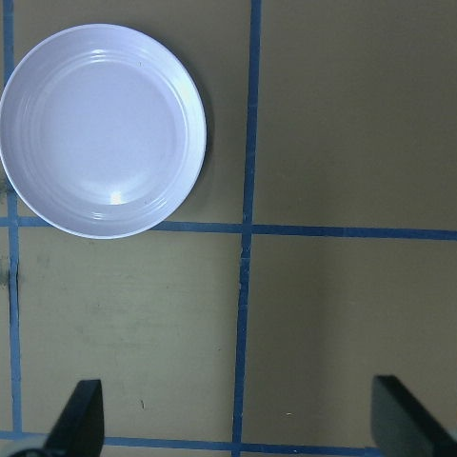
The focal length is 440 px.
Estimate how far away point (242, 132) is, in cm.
43.2
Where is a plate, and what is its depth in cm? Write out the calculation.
Pixel: (103, 118)
Opposite edges: (101, 24), (101, 237)
Size in the image = 237 - 24 = 213 px
Actual size ≈ 19.7 cm
Distance = focal length × actual size / size in the image = 440 × 19.7 / 213 = 40.7 cm
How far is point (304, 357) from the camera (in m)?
0.458
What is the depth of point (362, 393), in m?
0.461
